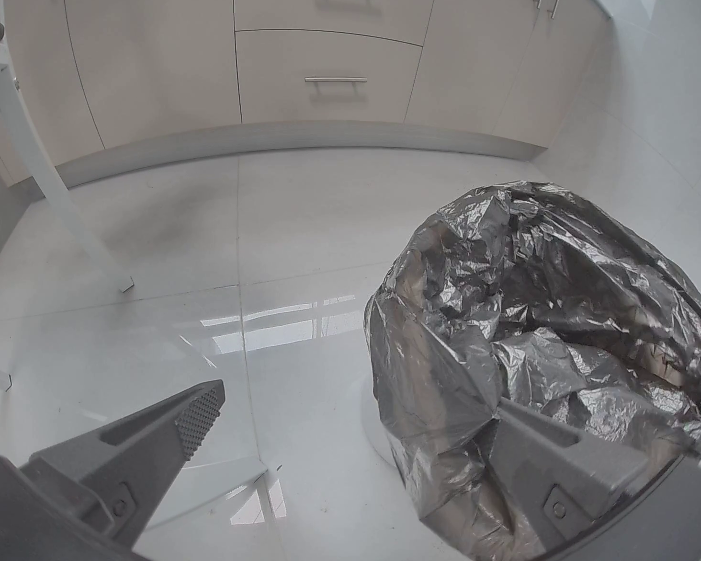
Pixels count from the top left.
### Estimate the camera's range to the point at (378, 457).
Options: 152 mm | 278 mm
278 mm

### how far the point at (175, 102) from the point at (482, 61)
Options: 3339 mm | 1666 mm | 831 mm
831 mm

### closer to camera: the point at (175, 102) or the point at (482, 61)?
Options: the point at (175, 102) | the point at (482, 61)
the point at (175, 102)

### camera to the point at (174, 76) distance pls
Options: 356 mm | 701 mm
356 mm

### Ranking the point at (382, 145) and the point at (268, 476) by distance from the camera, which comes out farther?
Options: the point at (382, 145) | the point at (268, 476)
the point at (382, 145)

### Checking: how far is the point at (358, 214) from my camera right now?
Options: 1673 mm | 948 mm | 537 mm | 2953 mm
537 mm

